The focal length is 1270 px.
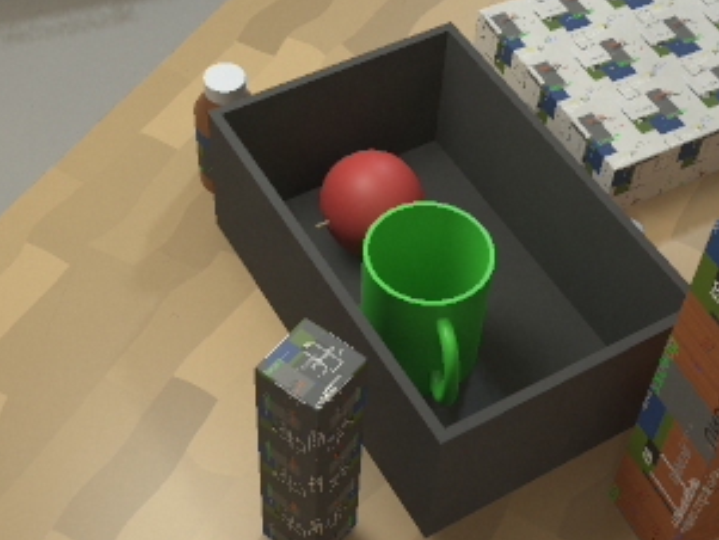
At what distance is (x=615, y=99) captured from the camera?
39.02 inches

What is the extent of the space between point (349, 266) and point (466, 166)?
13.1 cm

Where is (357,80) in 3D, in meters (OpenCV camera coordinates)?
(-0.001, -0.138, 0.924)

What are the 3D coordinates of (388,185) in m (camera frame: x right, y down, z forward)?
(0.020, -0.060, 0.897)

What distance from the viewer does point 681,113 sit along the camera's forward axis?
98.4 cm

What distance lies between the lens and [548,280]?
94.4 cm

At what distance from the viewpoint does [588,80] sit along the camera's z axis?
3.292ft

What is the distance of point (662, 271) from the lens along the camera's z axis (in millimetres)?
806

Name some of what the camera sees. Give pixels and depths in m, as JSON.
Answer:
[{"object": "mug", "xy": [428, 268], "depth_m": 0.899}, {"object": "box", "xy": [681, 58], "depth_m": 1.023}]

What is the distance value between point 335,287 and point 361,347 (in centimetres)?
4.1

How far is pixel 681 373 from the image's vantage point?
69.7 cm

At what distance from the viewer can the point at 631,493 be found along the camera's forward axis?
0.806 m

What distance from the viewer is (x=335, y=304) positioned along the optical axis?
79.2cm
